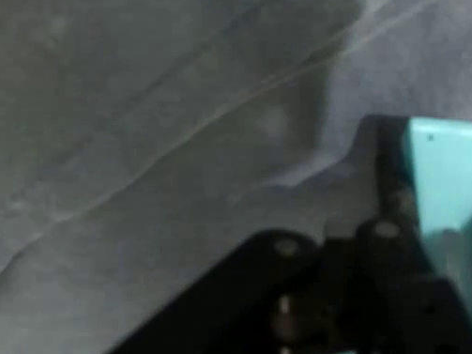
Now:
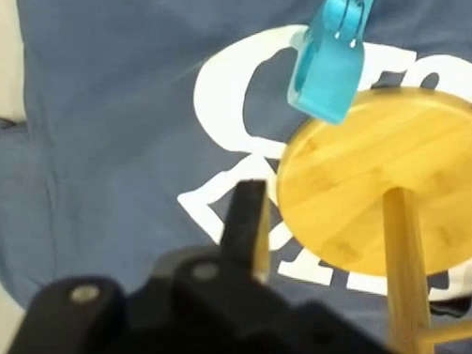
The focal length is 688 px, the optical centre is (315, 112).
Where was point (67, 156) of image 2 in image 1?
out of view
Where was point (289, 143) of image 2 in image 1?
out of view
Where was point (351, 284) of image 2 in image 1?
out of view
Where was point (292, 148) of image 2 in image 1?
out of view
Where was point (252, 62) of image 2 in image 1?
out of view
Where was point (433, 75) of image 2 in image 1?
out of view
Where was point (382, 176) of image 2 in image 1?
out of view
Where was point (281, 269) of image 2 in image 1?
out of view
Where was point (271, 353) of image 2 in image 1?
on the gripper
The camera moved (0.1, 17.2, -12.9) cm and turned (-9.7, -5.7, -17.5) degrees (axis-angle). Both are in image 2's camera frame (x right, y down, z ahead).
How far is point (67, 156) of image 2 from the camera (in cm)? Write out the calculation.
Match in image 1: out of view, so can't triangulate
Estimated depth ~ 45.7 cm
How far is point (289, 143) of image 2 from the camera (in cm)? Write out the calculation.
Match in image 1: out of view, so can't triangulate
Estimated depth ~ 44.0 cm
